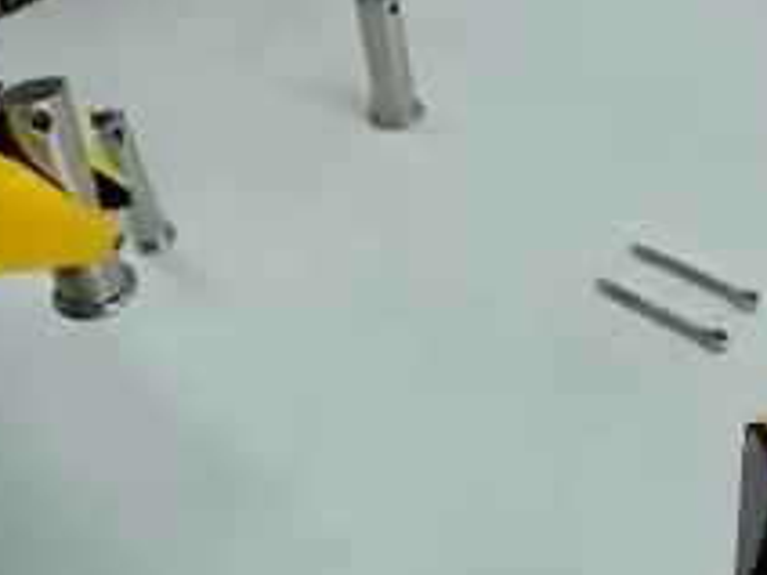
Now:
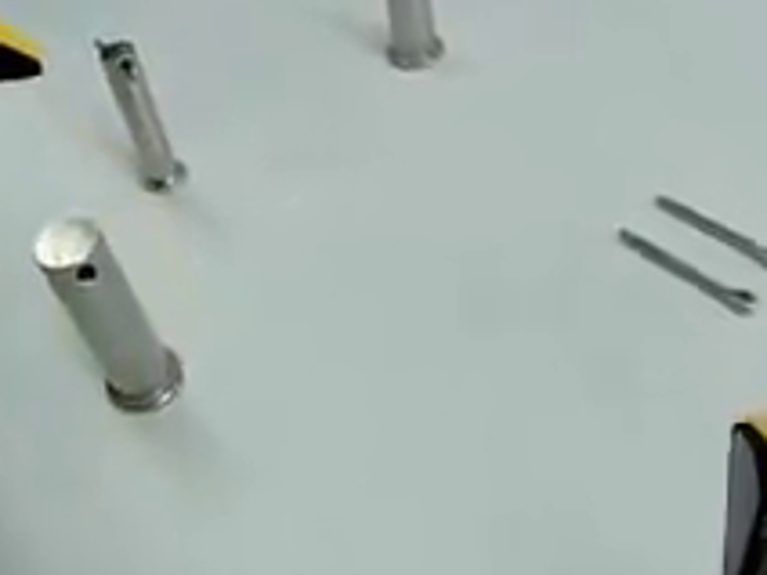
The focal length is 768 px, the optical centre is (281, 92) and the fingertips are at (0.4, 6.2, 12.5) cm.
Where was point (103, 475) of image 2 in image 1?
[98, 525]
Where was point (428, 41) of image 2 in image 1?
[409, 104]
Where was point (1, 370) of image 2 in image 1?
out of view
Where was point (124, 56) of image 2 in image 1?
[115, 123]
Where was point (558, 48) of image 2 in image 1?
[535, 105]
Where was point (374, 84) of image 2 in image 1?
[356, 146]
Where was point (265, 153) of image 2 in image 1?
[252, 216]
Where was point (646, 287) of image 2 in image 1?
[625, 332]
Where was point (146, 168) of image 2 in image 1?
[138, 230]
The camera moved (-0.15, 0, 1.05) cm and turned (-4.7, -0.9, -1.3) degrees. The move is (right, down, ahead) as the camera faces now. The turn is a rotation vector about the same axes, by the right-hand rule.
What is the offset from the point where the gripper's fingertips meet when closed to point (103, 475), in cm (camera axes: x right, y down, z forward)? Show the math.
In image 1: (98, 525)
Lens distortion: too large to triangulate
Depth ~ 19.8 cm
Right of the camera ~ -5.1 cm
Down from the camera ~ 11.1 cm
Offset = (right, down, depth) - fingertips = (-5.1, 11.1, 19.8) - (0.4, 6.2, 12.5) = (-5.5, 4.9, 7.3) cm
If I closed now, would that point be between the fingertips? no
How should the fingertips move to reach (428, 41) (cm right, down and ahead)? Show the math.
In image 1: (409, 104)
Lens distortion: small
Corrected for the turn = (409, 104) rotated by (4.7, 0.9, 1.3) degrees = (422, 44)
Parallax in x = 422 - 428 = -6 px, too small to triangulate
Depth ~ 33.7 cm
Right of the camera ~ 6.6 cm
Down from the camera ~ -2.3 cm
Offset = (right, down, depth) - fingertips = (6.6, -2.3, 33.7) - (0.4, 6.2, 12.5) = (6.2, -8.5, 21.2) cm
If I closed now, would that point be between the fingertips? no
